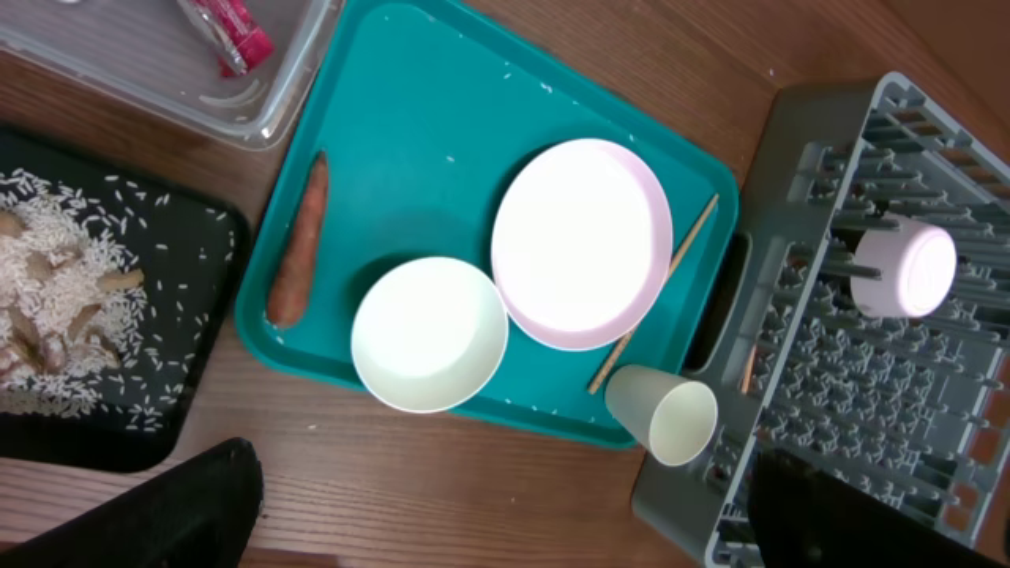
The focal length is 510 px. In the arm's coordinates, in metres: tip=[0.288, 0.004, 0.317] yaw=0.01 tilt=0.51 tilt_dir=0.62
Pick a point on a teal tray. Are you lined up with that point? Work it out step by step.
Teal tray: at (444, 101)
Spot straight below the gripper: (327, 261)
Offset right in the picture ≈ 0.091 m
Offset up in the picture ≈ 0.122 m
Picture right, in the arm's axes = (cos(yaw), sin(yaw)) = (cos(0.01), sin(0.01)) = (1.000, 0.010)
Picture up, in the arm's axes = (-sin(yaw), cos(yaw)) = (-0.010, 1.000)
Move = offset right · picture right + offset up · picture up = 0.091 · (1.000, 0.010) + 0.122 · (-0.010, 1.000) = (0.090, 0.123) m
Goal = tip + move = (0.288, 0.004) + (0.090, 0.123) = (0.378, 0.127) m
Length of the move = √(0.090² + 0.123²) = 0.152 m
Lined up (within 0.02 m)? 0.152 ≥ 0.02, so no
